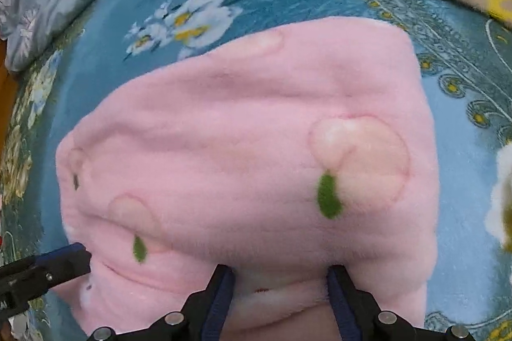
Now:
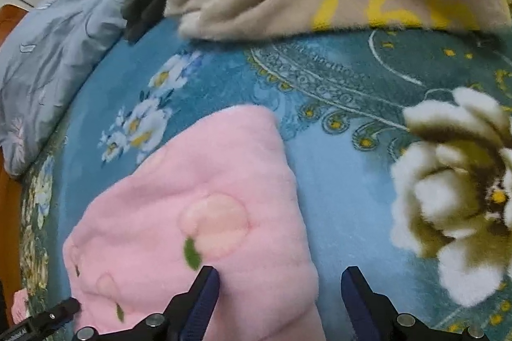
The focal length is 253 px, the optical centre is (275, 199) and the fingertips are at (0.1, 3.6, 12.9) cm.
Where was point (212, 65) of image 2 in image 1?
out of view
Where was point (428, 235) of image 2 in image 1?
out of view
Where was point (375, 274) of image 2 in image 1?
[463, 253]
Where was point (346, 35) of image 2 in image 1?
[465, 10]
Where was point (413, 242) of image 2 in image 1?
[501, 231]
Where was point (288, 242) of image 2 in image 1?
[435, 203]
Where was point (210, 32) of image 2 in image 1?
out of view
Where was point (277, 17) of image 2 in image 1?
out of view
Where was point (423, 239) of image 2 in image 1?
[509, 232]
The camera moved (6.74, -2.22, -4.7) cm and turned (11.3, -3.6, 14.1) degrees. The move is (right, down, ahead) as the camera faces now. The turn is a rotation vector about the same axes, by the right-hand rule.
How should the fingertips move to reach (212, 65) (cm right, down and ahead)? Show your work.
Same point in image 1: out of view, so can't triangulate
Depth by eye ≈ 26.0 cm
Right of the camera ≈ -7.3 cm
Down from the camera ≈ -15.6 cm
From the fingertips = (right, down, depth) - fingertips = (-7.3, -15.6, 26.0) - (0.1, 3.6, 12.9) = (-7.4, -19.2, 13.1) cm
If I closed now, would that point be between the fingertips? no
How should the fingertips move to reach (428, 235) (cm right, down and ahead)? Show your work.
Same point in image 1: out of view, so can't triangulate
Depth by eye ≈ 13.9 cm
Right of the camera ≈ 9.8 cm
Down from the camera ≈ 2.3 cm
From the fingertips = (right, down, depth) - fingertips = (9.8, 2.3, 13.9) - (0.1, 3.6, 12.9) = (9.7, -1.3, 1.0) cm
If I closed now, would that point be between the fingertips? no
